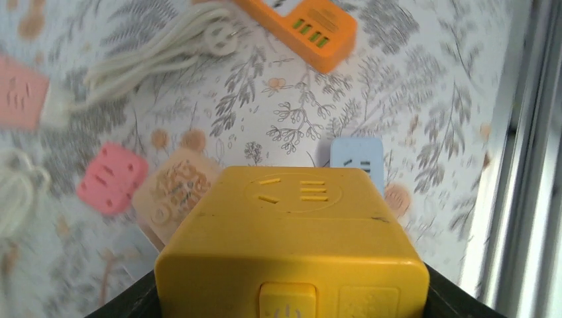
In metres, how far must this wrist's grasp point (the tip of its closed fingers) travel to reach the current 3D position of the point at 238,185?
0.030

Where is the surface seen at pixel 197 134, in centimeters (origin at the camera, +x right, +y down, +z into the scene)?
(-8.8, -2.5, 29.8)

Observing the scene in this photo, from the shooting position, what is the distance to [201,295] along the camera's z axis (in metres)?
0.062

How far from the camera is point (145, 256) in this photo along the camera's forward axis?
0.280 metres

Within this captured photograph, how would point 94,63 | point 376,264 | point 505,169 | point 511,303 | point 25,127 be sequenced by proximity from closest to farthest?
point 376,264
point 511,303
point 505,169
point 25,127
point 94,63

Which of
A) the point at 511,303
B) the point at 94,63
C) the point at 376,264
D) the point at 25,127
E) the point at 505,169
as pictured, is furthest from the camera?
the point at 94,63

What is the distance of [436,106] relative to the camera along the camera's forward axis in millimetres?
267

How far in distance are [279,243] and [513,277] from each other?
0.266m

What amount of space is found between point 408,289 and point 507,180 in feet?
0.864

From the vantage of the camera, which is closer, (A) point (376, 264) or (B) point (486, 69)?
(A) point (376, 264)

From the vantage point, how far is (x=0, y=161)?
0.969 feet

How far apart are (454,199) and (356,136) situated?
0.101 m

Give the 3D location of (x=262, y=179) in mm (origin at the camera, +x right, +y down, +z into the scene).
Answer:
(-7, 8, 100)

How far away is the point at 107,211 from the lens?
27.9 centimetres

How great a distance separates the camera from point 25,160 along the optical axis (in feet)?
1.004

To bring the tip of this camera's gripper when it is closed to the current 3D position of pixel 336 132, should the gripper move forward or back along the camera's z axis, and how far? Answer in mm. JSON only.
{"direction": "forward", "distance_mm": 181}

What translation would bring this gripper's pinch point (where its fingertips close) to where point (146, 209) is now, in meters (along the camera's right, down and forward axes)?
(-0.094, 0.001, 0.100)

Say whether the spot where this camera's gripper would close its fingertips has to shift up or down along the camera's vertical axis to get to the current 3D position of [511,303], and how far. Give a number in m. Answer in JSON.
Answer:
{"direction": "down", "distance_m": 0.081}

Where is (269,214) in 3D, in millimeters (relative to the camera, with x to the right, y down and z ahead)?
(-3, 15, 76)

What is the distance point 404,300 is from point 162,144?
0.949ft

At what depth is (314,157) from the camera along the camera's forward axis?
0.901 ft

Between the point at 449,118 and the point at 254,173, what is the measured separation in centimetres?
23.1

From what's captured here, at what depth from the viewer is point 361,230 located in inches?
2.69

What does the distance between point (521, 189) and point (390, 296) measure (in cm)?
27.0

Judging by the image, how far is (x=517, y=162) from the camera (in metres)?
0.260

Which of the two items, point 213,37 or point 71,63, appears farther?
point 71,63

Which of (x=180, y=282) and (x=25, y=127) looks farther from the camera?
(x=25, y=127)
